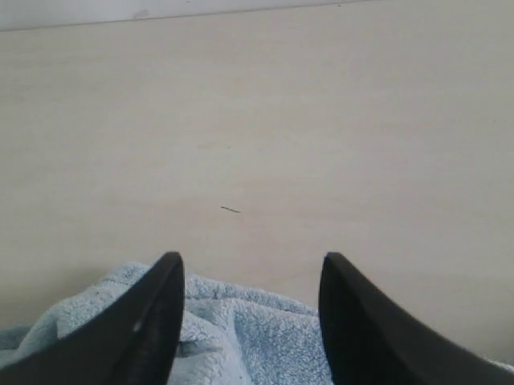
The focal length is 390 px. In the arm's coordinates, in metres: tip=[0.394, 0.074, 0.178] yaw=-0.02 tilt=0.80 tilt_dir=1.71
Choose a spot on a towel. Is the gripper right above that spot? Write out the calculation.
Towel: at (245, 336)
Going straight down, the gripper lands at: (289, 325)
Offset right in the image ~ -0.031 m
Offset up in the image ~ -0.008 m
Image right, in the arm's axes = (cos(yaw), sin(yaw)) = (cos(-0.02), sin(-0.02)) = (1.000, -0.020)
Image up, in the arm's axes = (-sin(yaw), cos(yaw)) = (0.020, 1.000)
Move = offset right * image right + offset up * image up = -0.031 * (1.000, -0.020) + (-0.008) * (0.020, 1.000) = (-0.031, -0.007) m
Target = tip + move = (0.394, 0.074) + (-0.031, -0.007) = (0.363, 0.067) m
Length of the move = sqrt((-0.031)**2 + (-0.007)**2) = 0.032 m
Lined up (within 0.02 m)? 0.032 >= 0.02, so no
